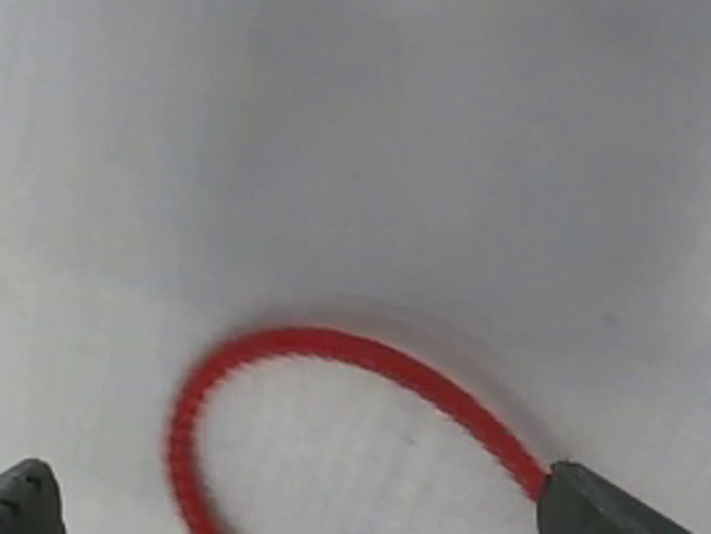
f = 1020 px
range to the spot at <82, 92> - 0.174 m
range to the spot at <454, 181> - 0.168 m
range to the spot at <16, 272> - 0.186 m
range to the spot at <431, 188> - 0.169 m
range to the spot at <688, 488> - 0.176 m
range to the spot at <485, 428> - 0.178 m
